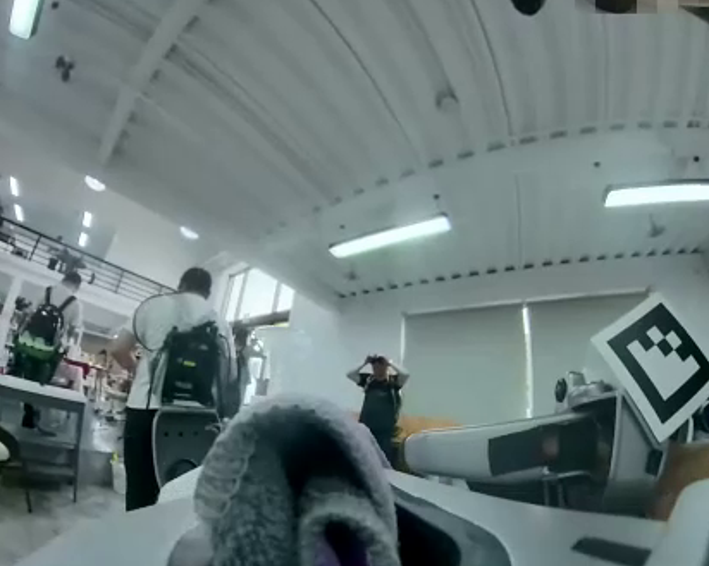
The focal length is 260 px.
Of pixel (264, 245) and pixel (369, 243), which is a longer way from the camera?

Pixel (264, 245).

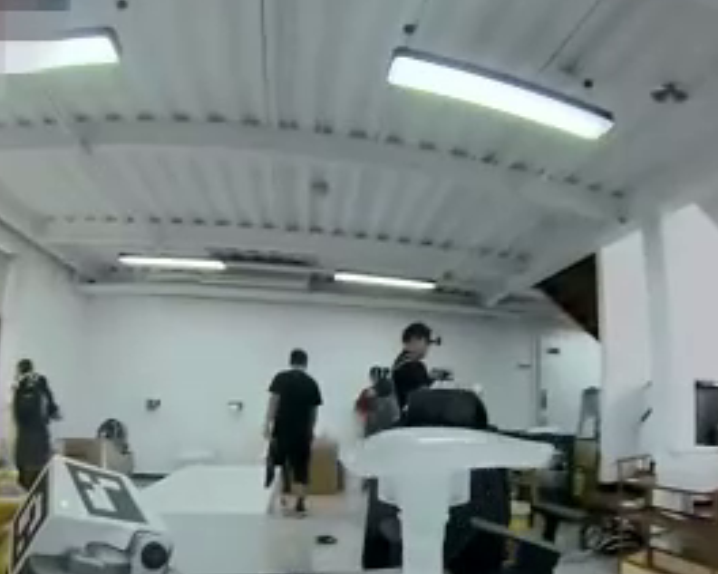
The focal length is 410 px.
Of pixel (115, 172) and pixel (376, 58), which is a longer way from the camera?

Pixel (115, 172).

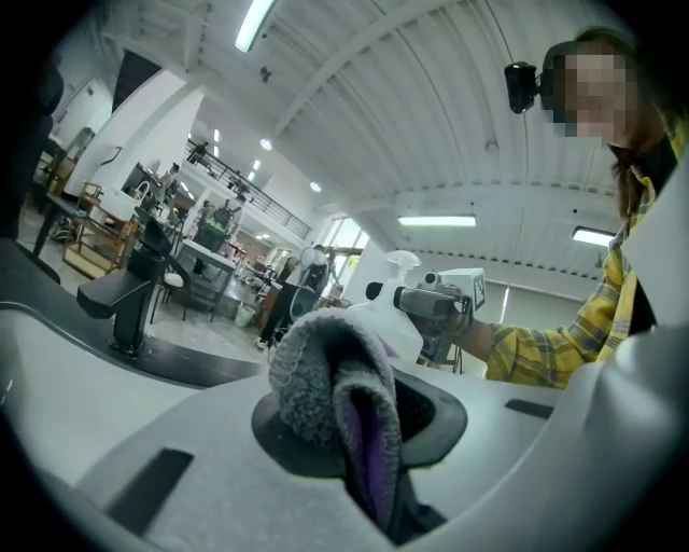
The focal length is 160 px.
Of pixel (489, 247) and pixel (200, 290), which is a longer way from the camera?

Pixel (489, 247).

